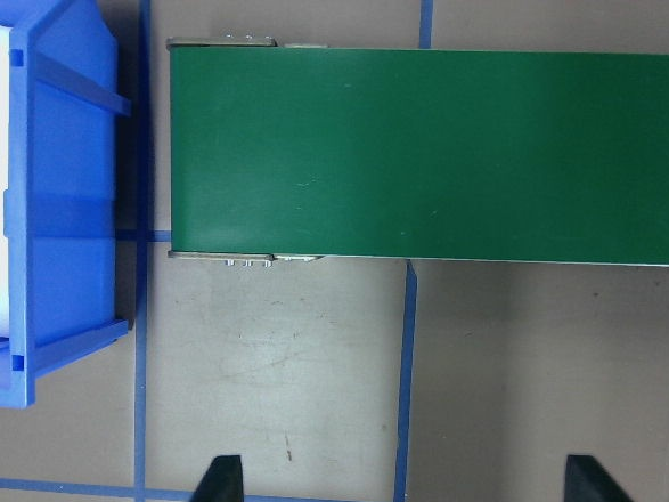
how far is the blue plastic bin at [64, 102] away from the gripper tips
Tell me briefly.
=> Approximately 35.6 centimetres.
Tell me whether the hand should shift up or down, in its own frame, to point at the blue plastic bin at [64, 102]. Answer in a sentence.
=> You'd move up.
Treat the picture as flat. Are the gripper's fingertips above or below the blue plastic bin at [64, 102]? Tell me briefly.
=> The gripper's fingertips appear below the blue plastic bin at [64, 102] in the picture.
